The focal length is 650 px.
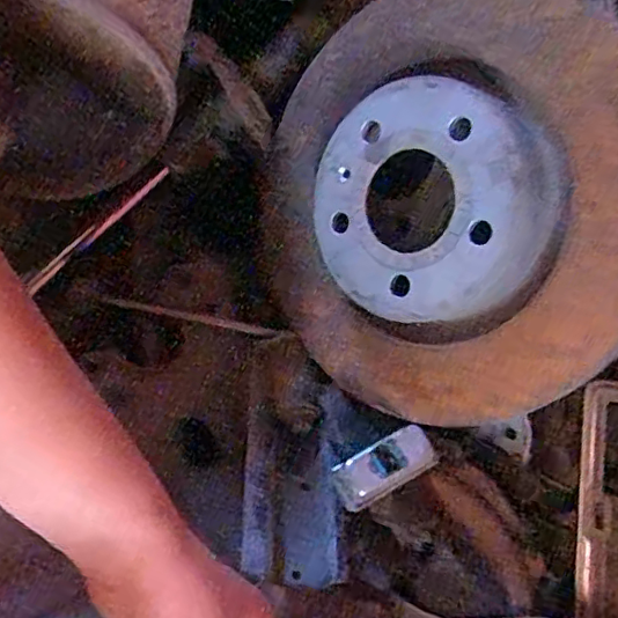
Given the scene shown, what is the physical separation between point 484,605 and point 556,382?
0.602 feet

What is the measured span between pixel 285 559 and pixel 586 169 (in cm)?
32.1

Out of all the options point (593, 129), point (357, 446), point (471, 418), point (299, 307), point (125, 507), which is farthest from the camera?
point (299, 307)

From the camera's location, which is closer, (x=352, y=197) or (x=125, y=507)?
(x=125, y=507)

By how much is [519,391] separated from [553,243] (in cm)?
9.6

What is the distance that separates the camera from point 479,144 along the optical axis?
38.7 cm

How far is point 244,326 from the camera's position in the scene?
0.549m

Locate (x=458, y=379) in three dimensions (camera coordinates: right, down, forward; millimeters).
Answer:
(101, 47, 434)

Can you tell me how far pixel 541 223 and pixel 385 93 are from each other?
0.134 m

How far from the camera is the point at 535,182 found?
15.06 inches

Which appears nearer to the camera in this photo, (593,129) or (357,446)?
(593,129)

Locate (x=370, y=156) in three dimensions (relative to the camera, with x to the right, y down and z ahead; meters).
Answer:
(0.042, -0.104, 0.439)

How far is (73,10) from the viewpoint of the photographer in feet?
1.287

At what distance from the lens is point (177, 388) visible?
545 millimetres

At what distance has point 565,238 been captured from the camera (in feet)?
1.252

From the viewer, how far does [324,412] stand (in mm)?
500

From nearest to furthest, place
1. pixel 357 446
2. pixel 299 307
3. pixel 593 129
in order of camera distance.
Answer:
pixel 593 129, pixel 357 446, pixel 299 307

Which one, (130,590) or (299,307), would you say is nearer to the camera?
(130,590)

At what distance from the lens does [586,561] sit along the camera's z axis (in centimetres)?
51.8

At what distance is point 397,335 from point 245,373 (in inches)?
5.49

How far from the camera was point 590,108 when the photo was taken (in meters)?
0.369

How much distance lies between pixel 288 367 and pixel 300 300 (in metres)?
0.056

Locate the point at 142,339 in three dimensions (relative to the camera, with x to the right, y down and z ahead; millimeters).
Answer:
(-143, 27, 565)
